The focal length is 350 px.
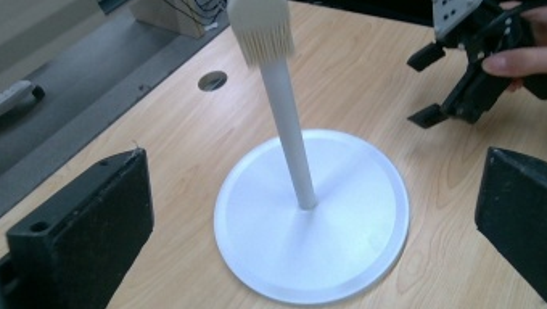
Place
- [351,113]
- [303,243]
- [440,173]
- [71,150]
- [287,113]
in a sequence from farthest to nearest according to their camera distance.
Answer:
[71,150] > [351,113] > [440,173] > [303,243] > [287,113]

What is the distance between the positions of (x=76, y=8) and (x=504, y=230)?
1.547 m

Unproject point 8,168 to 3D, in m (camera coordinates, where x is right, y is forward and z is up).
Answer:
(-1.094, 1.441, -0.056)

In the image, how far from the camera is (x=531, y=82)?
1.092ft

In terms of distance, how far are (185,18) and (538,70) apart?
1.672 metres

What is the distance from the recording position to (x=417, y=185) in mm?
375

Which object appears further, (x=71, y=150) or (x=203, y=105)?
(x=71, y=150)

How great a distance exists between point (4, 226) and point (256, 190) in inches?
13.41

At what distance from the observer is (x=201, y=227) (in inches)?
15.67

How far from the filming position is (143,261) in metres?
0.386

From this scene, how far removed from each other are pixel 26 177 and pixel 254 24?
1.536 m

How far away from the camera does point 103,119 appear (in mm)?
1515

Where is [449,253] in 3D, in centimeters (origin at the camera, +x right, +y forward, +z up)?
(16.4, 32.7, -9.2)

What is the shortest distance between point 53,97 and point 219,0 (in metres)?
1.001

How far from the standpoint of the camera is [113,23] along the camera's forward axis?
2.056 meters

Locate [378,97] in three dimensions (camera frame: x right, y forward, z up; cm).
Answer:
(14.1, 46.3, 7.6)

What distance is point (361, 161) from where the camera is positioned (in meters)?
0.397

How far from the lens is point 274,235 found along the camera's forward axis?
0.363 meters

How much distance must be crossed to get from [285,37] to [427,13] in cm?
134.3

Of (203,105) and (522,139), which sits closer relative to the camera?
(522,139)

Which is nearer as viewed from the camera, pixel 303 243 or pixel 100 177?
pixel 100 177

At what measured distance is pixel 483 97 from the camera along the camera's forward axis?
325 mm

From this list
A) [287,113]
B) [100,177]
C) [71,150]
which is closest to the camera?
[100,177]
